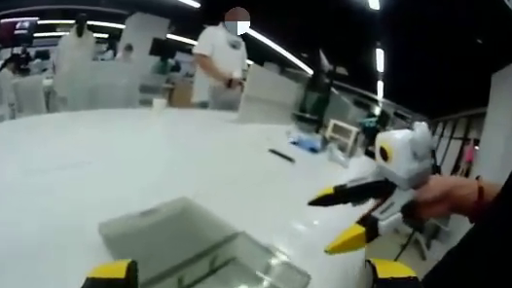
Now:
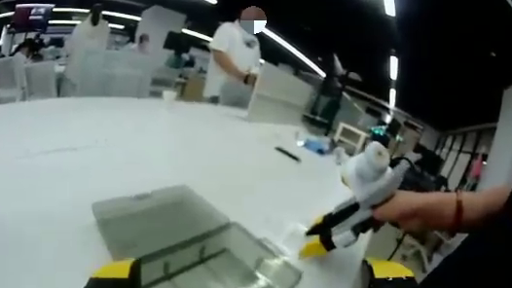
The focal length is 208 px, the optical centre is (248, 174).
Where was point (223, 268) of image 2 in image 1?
[233, 276]
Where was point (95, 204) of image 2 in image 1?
[102, 224]
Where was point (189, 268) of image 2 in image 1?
[201, 280]
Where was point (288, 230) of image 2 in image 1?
[293, 234]
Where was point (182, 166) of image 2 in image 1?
[181, 177]
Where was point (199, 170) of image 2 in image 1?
[197, 180]
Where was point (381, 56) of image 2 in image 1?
[366, 50]
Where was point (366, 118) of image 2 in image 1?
[355, 111]
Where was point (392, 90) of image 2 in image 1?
[380, 82]
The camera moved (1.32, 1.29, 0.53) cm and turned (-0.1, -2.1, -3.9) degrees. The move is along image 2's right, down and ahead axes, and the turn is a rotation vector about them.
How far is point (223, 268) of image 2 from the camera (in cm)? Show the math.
Same point in image 1: (233, 276)
Lens distortion: too large to triangulate
Depth: about 25.1 cm
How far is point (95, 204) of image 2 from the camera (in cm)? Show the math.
Same point in image 1: (102, 224)
Lens distortion: too large to triangulate
Depth: about 22.1 cm
